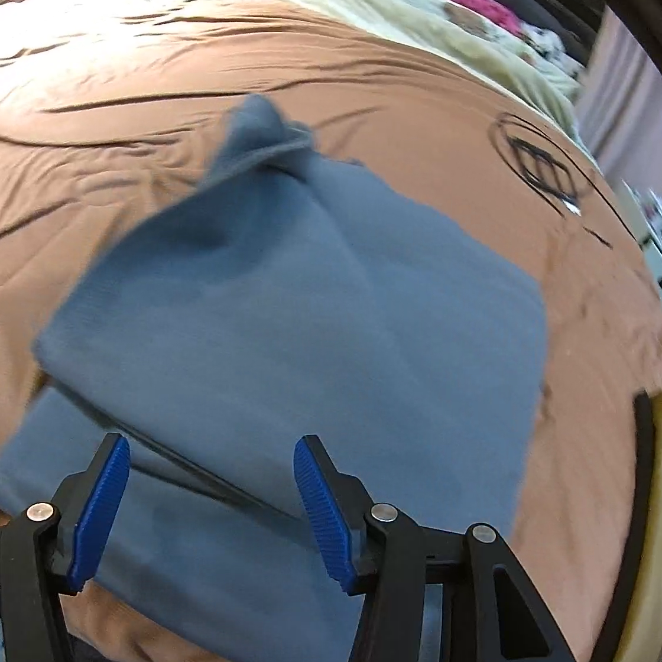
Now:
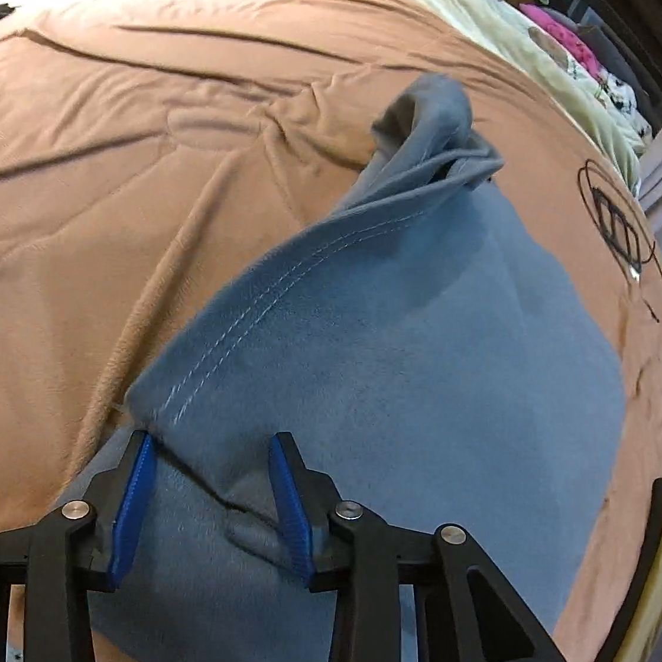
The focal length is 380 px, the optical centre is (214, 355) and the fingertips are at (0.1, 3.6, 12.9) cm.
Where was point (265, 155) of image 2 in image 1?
[143, 198]
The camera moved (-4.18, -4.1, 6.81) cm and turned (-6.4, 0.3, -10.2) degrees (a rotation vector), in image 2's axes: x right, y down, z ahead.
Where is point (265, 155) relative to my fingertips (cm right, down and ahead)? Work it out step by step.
Same point in image 1: (143, 198)
Lens distortion: too large to triangulate
Estimated depth ≈ 19.5 cm
Right of the camera ≈ 2.9 cm
Down from the camera ≈ -11.5 cm
Offset = (right, down, depth) - fingertips = (2.9, -11.5, 19.5) - (0.1, 3.6, 12.9) = (2.8, -15.1, 6.6) cm
Between the fingers? no
